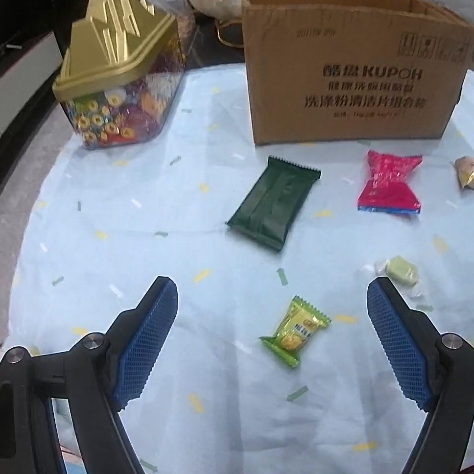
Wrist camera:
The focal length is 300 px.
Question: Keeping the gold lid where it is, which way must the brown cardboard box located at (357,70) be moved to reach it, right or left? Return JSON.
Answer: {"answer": "left"}

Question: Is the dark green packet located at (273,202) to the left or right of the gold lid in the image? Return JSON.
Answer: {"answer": "right"}

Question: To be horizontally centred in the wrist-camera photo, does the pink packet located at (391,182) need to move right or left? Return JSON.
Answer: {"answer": "left"}

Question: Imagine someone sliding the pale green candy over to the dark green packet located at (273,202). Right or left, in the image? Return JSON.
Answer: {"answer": "left"}

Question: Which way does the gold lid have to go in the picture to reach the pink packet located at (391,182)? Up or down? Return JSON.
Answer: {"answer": "down"}

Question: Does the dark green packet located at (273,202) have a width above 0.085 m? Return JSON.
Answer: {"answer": false}

